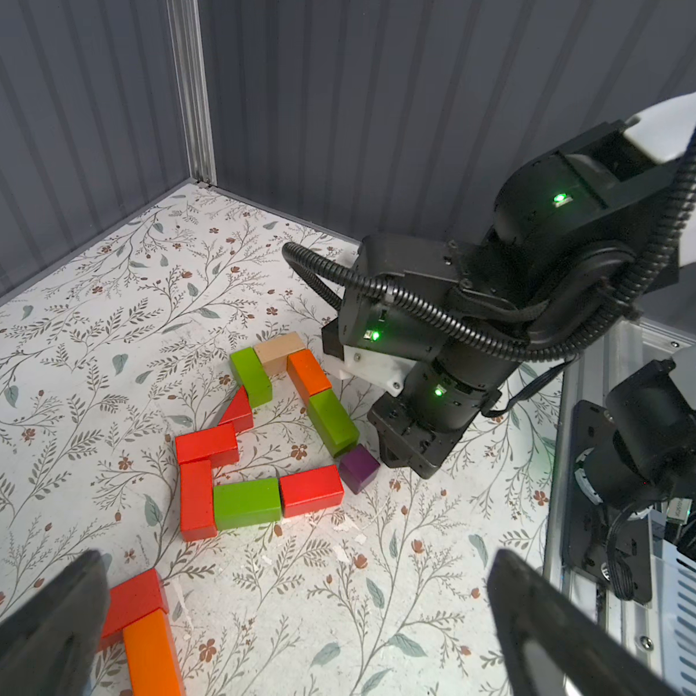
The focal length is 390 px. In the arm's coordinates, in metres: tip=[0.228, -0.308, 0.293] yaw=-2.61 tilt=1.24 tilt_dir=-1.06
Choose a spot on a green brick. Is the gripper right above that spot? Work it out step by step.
Green brick: pixel (247, 503)
Where the gripper would land: (280, 690)
Error right in the image ≈ -0.033 m
Error up in the image ≈ 0.121 m
Image right, in the arm's axes = (cos(yaw), sin(yaw)) = (cos(-2.61), sin(-2.61)) = (-0.862, -0.507)
Image up, in the arm's axes = (-sin(yaw), cos(yaw)) = (0.507, -0.862)
Move = error right × image right + error up × image up = -0.033 × (-0.862, -0.507) + 0.121 × (0.507, -0.862) = (0.090, -0.088) m
New position = tip + move = (0.228, -0.308) + (0.090, -0.088) = (0.318, -0.396) m
Distance to move = √(0.090² + (-0.088)²) = 0.126 m
Lined up (within 0.02 m)? 0.126 ≥ 0.02, so no
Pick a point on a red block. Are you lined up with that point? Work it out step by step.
Red block: pixel (313, 491)
Where the gripper would land: (280, 690)
Error right in the image ≈ 0.027 m
Error up in the image ≈ 0.134 m
Image right, in the arm's axes = (cos(yaw), sin(yaw)) = (cos(-2.61), sin(-2.61)) = (-0.862, -0.507)
Image up, in the arm's axes = (-sin(yaw), cos(yaw)) = (0.507, -0.862)
Move = error right × image right + error up × image up = 0.027 × (-0.862, -0.507) + 0.134 × (0.507, -0.862) = (0.045, -0.129) m
New position = tip + move = (0.228, -0.308) + (0.045, -0.129) = (0.273, -0.437) m
Distance to move = √(0.045² + (-0.129)²) = 0.137 m
Lined up (within 0.02 m)? 0.137 ≥ 0.02, so no
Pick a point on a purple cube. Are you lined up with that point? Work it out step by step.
Purple cube: pixel (359, 467)
Where the gripper would land: (280, 690)
Error right in the image ≈ 0.075 m
Error up in the image ≈ 0.160 m
Image right, in the arm's axes = (cos(yaw), sin(yaw)) = (cos(-2.61), sin(-2.61)) = (-0.862, -0.507)
Image up, in the arm's axes = (-sin(yaw), cos(yaw)) = (0.507, -0.862)
Move = error right × image right + error up × image up = 0.075 × (-0.862, -0.507) + 0.160 × (0.507, -0.862) = (0.016, -0.176) m
New position = tip + move = (0.228, -0.308) + (0.016, -0.176) = (0.244, -0.484) m
Distance to move = √(0.016² + (-0.176)²) = 0.177 m
Lined up (within 0.02 m)? 0.177 ≥ 0.02, so no
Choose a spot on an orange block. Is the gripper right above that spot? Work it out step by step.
Orange block: pixel (151, 646)
Where the gripper would land: (280, 690)
Error right in the image ≈ -0.096 m
Error up in the image ≈ 0.020 m
Image right, in the arm's axes = (cos(yaw), sin(yaw)) = (cos(-2.61), sin(-2.61)) = (-0.862, -0.507)
Image up, in the arm's axes = (-sin(yaw), cos(yaw)) = (0.507, -0.862)
Move = error right × image right + error up × image up = -0.096 × (-0.862, -0.507) + 0.020 × (0.507, -0.862) = (0.093, 0.031) m
New position = tip + move = (0.228, -0.308) + (0.093, 0.031) = (0.321, -0.277) m
Distance to move = √(0.093² + 0.031²) = 0.098 m
Lined up (within 0.02 m)? 0.098 ≥ 0.02, so no
